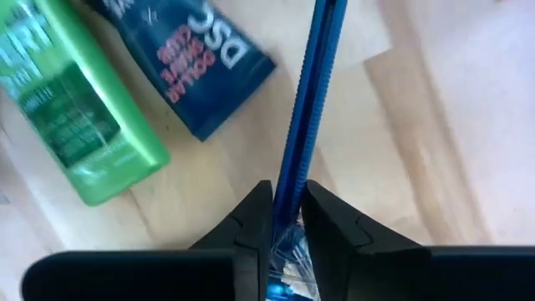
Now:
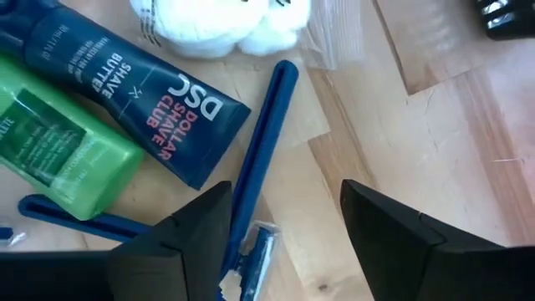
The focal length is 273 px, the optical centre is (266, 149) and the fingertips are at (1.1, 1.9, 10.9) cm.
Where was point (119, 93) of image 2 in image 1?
[131, 13]
